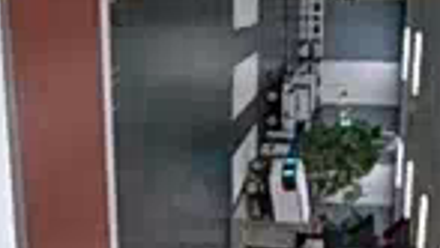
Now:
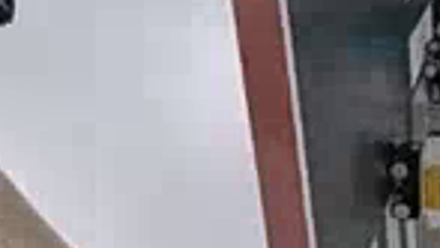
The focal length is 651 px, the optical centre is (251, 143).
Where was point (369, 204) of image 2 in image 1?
out of view
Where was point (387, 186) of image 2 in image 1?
out of view
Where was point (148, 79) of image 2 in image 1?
out of view
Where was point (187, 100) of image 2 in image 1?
out of view
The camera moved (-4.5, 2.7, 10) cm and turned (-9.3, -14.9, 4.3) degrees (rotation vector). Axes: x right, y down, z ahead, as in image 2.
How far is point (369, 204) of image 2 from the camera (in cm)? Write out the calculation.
Same point in image 1: out of view, so can't triangulate
Estimated depth ≈ 489.9 cm
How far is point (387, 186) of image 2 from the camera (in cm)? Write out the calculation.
Same point in image 1: out of view, so can't triangulate
Estimated depth ≈ 555.9 cm
